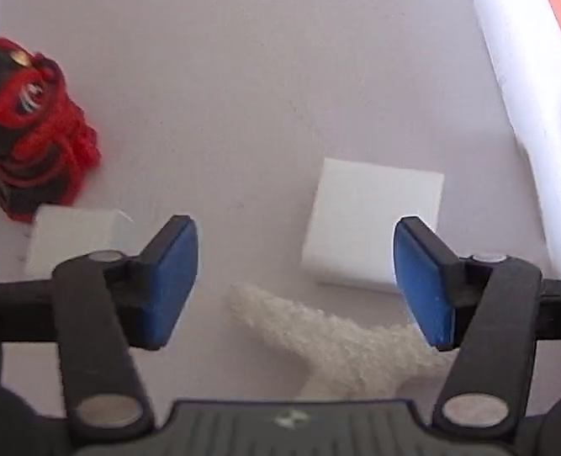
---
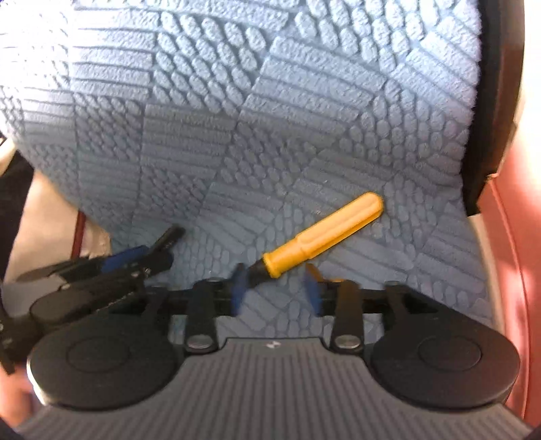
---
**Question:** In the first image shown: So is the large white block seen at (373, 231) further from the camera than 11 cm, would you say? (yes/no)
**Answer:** yes

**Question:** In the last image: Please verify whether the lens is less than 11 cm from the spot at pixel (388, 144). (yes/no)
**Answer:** no

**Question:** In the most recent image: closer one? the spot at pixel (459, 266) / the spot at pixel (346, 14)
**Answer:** Of the spot at pixel (346, 14) and the spot at pixel (459, 266), the one nearer the lens is the spot at pixel (346, 14).

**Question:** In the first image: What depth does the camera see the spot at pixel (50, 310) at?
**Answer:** The distance from the camera to the spot at pixel (50, 310) is 8.9 cm.

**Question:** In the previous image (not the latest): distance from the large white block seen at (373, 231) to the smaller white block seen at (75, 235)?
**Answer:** The distance separating the large white block seen at (373, 231) and the smaller white block seen at (75, 235) is roughly 13.2 cm.

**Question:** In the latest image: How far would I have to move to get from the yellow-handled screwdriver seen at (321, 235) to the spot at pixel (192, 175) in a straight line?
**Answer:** The estimated distance from the spot at pixel (192, 175) to the yellow-handled screwdriver seen at (321, 235) is 11.0 cm.

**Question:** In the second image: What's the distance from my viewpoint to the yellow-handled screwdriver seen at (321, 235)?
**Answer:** The z-distance from the camera to the yellow-handled screwdriver seen at (321, 235) is 16.0 cm.

